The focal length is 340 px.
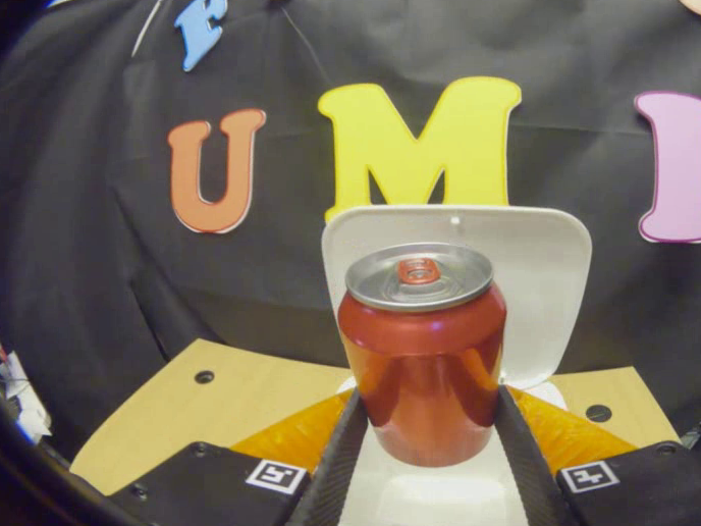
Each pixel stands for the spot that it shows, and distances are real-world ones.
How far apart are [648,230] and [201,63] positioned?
102.4 cm

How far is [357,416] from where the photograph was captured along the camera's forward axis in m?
0.12

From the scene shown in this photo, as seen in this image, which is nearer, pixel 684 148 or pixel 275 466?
pixel 275 466

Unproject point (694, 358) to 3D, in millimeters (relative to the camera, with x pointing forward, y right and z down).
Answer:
(386, 743, 275)

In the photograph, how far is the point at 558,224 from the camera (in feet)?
0.57

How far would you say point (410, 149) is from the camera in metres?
0.49

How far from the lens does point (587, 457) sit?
6.1 cm

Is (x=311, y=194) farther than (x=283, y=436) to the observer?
Yes

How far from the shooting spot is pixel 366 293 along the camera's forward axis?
10.4cm

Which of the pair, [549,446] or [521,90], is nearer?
[549,446]

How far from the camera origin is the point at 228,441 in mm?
509

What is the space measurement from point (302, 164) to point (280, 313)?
355mm

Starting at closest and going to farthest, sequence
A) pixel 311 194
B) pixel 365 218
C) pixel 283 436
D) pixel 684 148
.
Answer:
pixel 283 436
pixel 365 218
pixel 684 148
pixel 311 194

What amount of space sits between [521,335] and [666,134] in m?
0.46

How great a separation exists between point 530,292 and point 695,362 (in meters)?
0.71

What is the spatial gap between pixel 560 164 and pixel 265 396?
0.76 metres

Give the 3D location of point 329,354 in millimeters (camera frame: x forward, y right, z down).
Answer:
(705, -55, 229)

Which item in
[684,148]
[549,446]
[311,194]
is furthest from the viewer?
[311,194]

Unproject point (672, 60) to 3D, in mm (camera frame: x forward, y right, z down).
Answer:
(221, 499, -396)

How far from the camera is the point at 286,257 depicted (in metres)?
0.66

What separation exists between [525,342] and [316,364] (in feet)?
1.96

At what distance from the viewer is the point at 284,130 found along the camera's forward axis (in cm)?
57.2

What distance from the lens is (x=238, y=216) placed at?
663 mm
